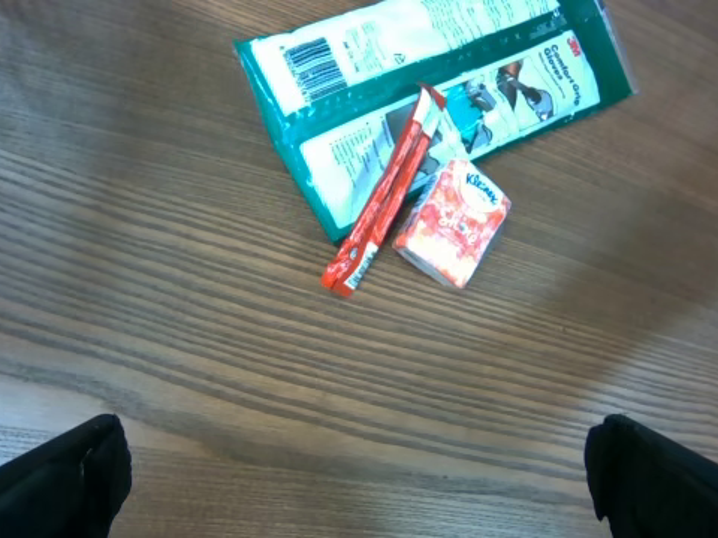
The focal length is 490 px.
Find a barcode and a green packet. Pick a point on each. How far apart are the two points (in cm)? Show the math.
Barcode: pixel (314, 69), depth ≈ 31.3 cm
Green packet: pixel (521, 59), depth ≈ 35.9 cm
Difference in the image plane ≈ 15.1 cm
Depth difference = 35.9 - 31.3 = 4.6 cm
Straight-line distance = sqrt(difference in the image plane^2 + depth difference^2) = sqrt(15.1^2 + 4.6^2) = 15.8 cm
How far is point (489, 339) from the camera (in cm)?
35.5
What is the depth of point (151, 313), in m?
0.294
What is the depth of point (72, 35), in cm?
29.0
